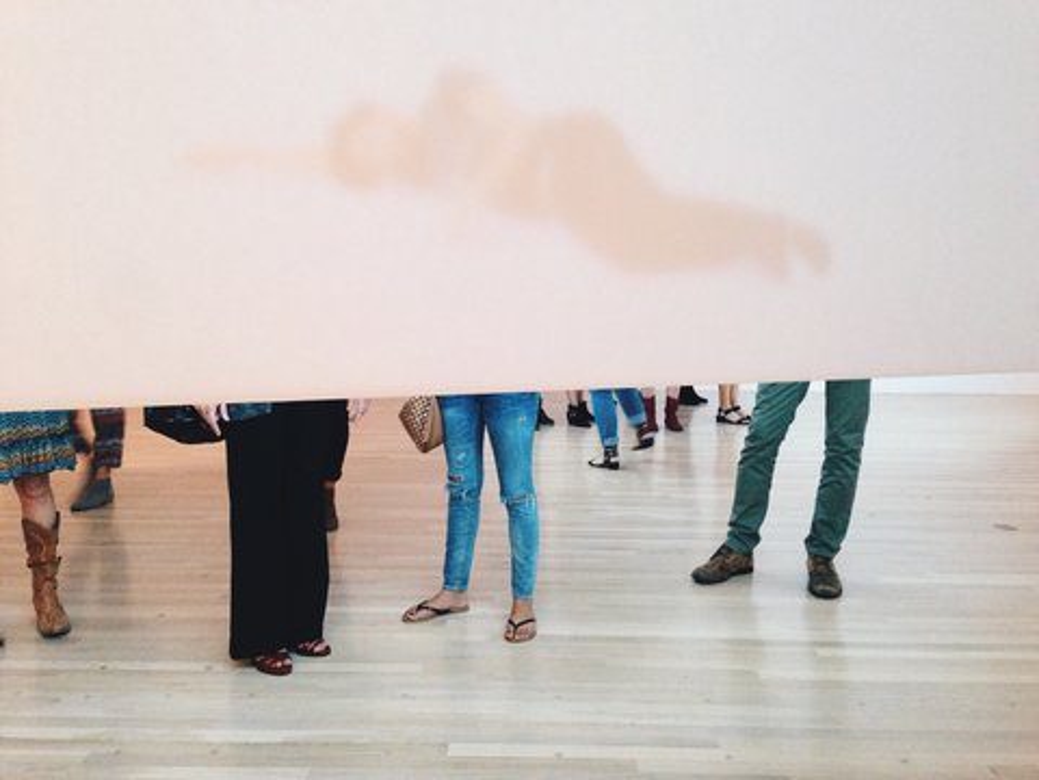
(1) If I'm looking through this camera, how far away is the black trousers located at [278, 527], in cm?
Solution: Approx. 483.6 cm
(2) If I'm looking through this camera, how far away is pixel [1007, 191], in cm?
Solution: Approx. 236.8 cm
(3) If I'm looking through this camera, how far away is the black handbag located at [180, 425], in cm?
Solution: Approx. 459.1 cm
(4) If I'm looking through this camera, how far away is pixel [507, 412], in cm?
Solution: Approx. 492.2 cm
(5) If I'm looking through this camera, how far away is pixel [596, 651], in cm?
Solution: Approx. 498.0 cm
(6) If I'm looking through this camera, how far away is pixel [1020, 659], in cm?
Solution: Approx. 490.7 cm
